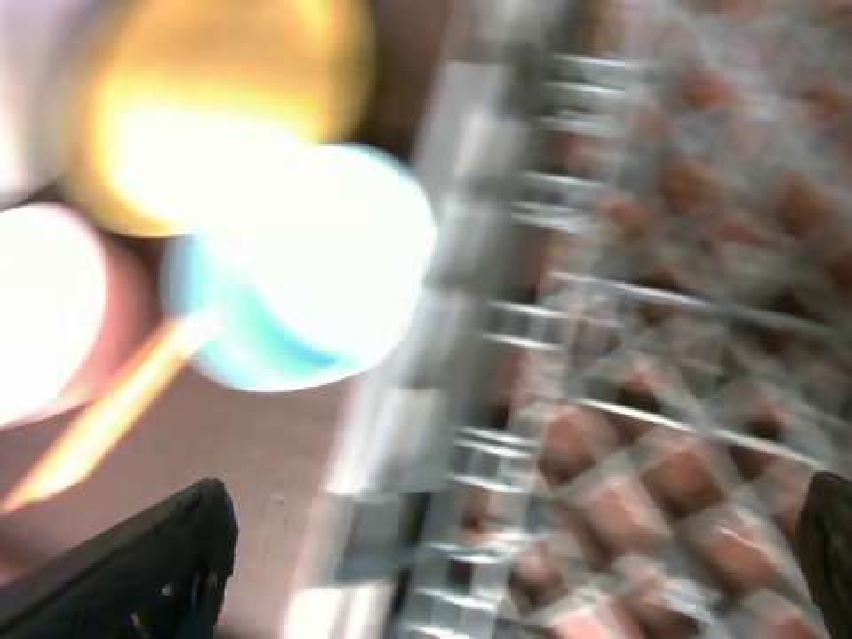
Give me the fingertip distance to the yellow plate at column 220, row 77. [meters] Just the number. 0.359
